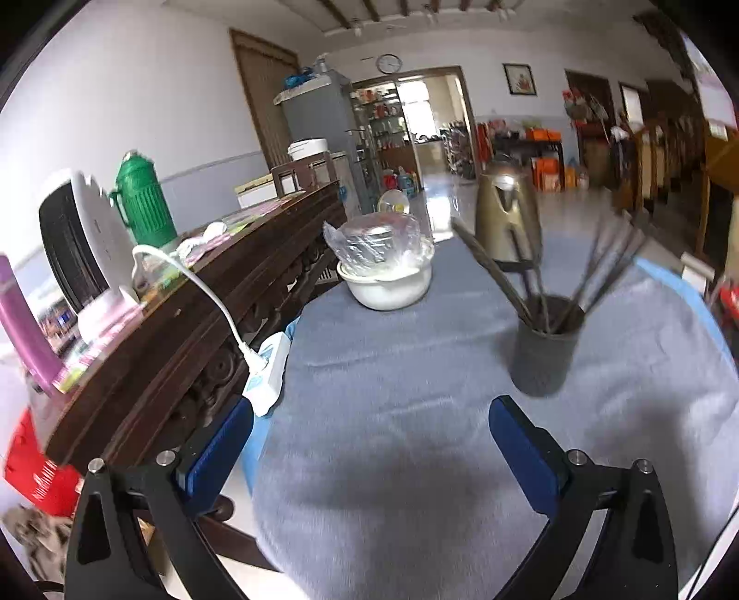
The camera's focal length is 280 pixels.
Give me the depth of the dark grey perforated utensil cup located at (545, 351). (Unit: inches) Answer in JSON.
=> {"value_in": 9.6}
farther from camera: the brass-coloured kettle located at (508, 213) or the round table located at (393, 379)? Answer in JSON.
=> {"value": "brass-coloured kettle"}
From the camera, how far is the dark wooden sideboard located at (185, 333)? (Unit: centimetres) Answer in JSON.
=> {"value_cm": 32.1}
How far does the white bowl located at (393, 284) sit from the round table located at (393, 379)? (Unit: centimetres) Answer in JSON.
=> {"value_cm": 16.0}
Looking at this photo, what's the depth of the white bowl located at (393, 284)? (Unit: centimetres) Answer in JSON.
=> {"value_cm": 45.8}
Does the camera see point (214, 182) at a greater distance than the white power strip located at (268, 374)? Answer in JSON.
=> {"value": true}
